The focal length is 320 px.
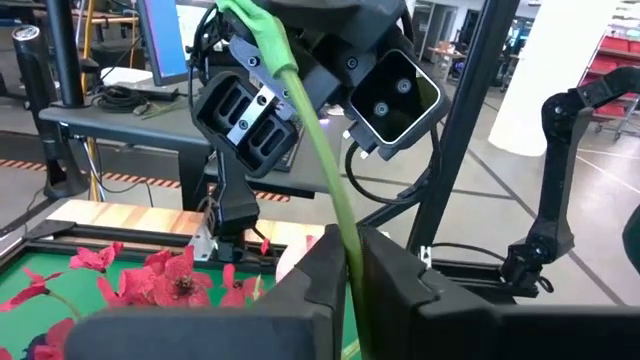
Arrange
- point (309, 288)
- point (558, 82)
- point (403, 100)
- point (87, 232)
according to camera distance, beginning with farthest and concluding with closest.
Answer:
point (558, 82)
point (87, 232)
point (403, 100)
point (309, 288)

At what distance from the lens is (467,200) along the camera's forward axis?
2904 millimetres

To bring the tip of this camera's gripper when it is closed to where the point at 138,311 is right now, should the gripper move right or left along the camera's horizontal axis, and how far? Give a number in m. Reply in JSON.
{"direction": "left", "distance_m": 0.030}

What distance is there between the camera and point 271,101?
0.591 feet

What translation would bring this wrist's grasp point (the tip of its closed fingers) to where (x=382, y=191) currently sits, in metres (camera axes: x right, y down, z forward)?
(0.506, 0.054, 2.703)

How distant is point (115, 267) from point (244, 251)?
0.766ft

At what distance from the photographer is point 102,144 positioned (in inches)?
110.95

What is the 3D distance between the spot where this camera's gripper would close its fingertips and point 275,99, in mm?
104

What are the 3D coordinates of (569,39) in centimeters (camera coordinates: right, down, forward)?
(252.8, -147.3, 328.6)

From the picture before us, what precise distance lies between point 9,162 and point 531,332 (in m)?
3.31

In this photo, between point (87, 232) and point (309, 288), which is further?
point (87, 232)

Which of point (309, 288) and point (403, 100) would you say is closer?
point (309, 288)

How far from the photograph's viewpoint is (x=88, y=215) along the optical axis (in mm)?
694

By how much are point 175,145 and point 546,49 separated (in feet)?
13.10

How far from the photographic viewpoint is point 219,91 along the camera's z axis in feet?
0.63

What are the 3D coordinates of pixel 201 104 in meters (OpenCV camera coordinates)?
(-0.072, -0.046, 0.191)

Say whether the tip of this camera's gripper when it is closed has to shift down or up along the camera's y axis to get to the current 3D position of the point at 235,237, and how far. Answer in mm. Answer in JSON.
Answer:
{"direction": "down", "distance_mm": 83}

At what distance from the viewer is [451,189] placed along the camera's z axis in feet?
1.78

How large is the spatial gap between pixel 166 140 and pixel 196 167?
9.9 centimetres

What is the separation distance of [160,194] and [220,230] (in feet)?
6.39

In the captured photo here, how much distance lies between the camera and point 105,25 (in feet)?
14.04

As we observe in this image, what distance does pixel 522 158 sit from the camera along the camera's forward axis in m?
4.05

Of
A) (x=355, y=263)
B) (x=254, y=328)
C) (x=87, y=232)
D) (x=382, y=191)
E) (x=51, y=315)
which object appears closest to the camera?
(x=254, y=328)

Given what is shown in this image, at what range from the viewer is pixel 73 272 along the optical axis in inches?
22.43

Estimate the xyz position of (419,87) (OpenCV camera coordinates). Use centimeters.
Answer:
(5.2, -5.2, 17.4)

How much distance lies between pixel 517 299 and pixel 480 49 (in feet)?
1.89

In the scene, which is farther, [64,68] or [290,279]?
[64,68]
